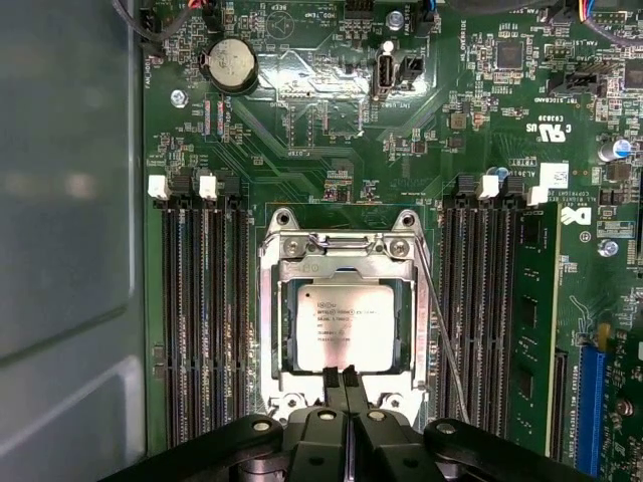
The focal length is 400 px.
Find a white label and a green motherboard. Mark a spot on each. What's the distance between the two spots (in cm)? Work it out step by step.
White label: pixel (555, 173), depth ≈ 17.9 cm
Green motherboard: pixel (332, 146), depth ≈ 17.7 cm
Offset in the image plane ≈ 10.2 cm
Depth offset = 17.9 - 17.7 = 0.2 cm
Total distance = √(offset in the image plane² + depth offset²) = √(10.2² + 0.2²) = 10.2 cm
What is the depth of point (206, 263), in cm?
17.6
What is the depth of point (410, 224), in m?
0.18
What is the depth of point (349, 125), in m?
0.18
